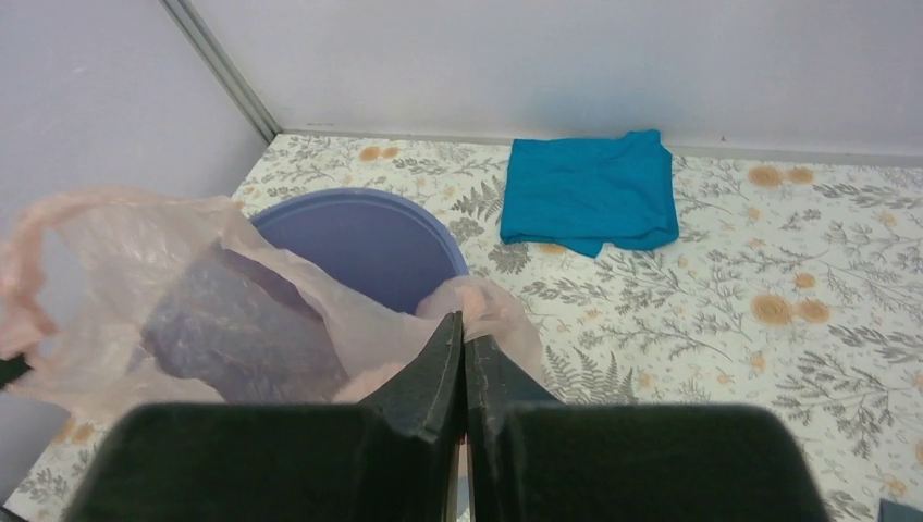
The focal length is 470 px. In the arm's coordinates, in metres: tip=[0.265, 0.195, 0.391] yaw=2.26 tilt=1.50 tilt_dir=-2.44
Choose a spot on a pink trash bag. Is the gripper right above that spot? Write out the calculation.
Pink trash bag: at (216, 320)
Spot straight below the gripper: (561, 510)
Error right in the image ≈ -0.173 m
Error up in the image ≈ 0.066 m
Image right, in the arm's axes = (cos(yaw), sin(yaw)) = (cos(2.26), sin(2.26)) = (-0.636, 0.772)
Image up, in the arm's axes = (-sin(yaw), cos(yaw)) = (-0.772, -0.636)
Move = error right × image right + error up × image up = -0.173 × (-0.636, 0.772) + 0.066 × (-0.772, -0.636) = (0.059, -0.176) m
Target = tip + move = (0.265, 0.195) + (0.059, -0.176) = (0.324, 0.019) m
Distance to move = √(0.059² + (-0.176)²) = 0.186 m
Lined up (within 0.02 m)? 0.186 ≥ 0.02, so no
